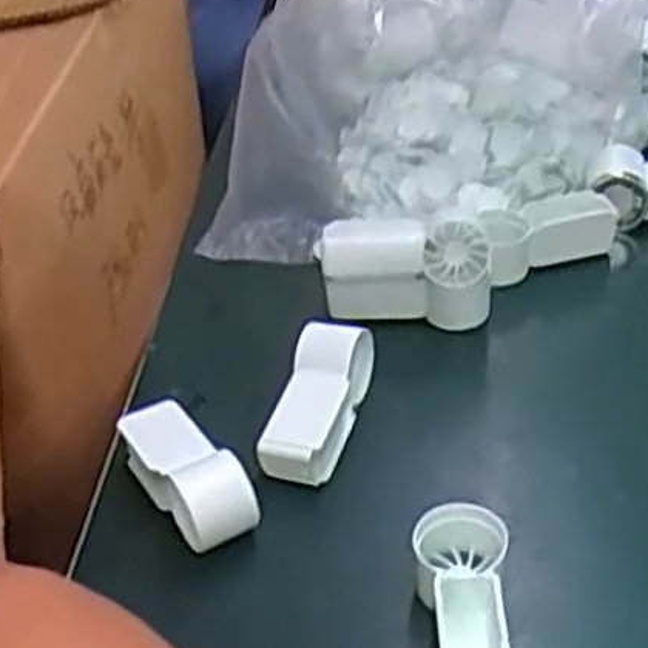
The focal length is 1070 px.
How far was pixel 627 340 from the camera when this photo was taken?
2.050ft

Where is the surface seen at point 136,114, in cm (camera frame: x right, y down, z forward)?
(-10.4, -11.6, 62.0)

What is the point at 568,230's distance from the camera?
630mm

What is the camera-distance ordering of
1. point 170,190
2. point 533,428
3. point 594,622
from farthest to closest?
point 170,190 → point 533,428 → point 594,622

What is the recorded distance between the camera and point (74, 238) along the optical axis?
1.779 ft

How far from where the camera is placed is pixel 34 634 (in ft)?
1.132

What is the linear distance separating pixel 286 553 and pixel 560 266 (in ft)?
0.853

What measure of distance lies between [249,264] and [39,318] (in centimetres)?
17.4

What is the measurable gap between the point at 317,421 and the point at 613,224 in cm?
24.0

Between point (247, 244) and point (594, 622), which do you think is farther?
point (247, 244)

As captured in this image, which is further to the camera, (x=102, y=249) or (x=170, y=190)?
(x=170, y=190)

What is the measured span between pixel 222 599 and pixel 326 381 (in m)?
0.119

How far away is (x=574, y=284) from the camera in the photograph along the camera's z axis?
2.119ft

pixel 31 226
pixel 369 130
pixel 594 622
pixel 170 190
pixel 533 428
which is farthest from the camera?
pixel 369 130

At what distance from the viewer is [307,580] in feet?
1.573

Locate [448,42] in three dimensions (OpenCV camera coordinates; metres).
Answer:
(0.090, -0.201, 0.782)

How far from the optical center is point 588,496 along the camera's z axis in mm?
519

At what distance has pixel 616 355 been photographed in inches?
24.22

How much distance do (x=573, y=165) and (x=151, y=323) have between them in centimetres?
27.7

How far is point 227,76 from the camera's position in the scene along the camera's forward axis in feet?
4.270

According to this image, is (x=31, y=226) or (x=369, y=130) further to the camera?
(x=369, y=130)

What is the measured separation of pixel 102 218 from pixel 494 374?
0.229 m

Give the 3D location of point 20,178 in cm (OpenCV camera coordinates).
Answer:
(-13.6, -6.5, 49.9)
